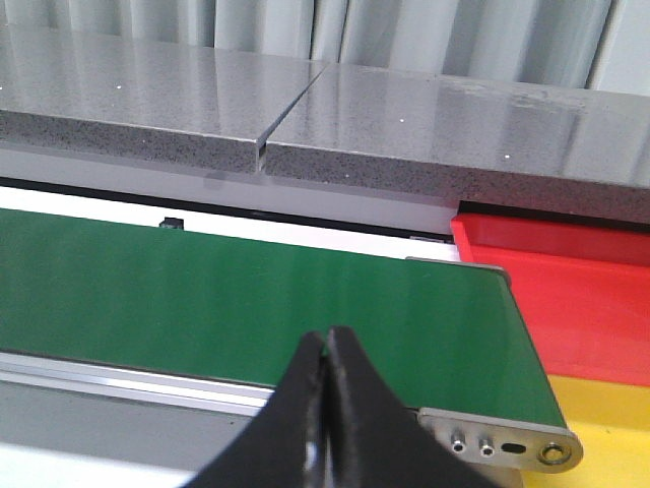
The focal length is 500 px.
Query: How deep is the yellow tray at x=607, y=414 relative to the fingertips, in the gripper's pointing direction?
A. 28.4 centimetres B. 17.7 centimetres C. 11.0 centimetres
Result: B
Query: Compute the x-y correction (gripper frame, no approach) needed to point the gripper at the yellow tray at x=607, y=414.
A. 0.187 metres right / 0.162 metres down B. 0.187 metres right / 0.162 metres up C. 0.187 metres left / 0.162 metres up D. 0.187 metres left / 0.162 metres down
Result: A
